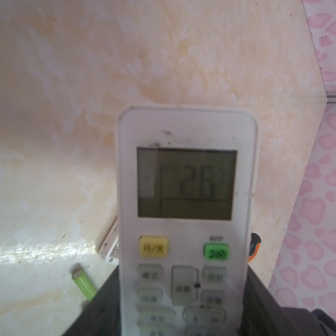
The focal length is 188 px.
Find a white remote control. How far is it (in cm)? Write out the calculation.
Position in the image: (185, 204)
Edges: (118, 221), (250, 221)
Size in the image = 250 - 118 = 132 px
Actual size: about 5.2 cm
Distance from the camera = focal length * actual size / size in the image = 188 * 5.2 / 132 = 7.4 cm
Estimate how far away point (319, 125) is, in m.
0.699
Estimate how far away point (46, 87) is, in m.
0.132
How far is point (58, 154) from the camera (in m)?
0.145
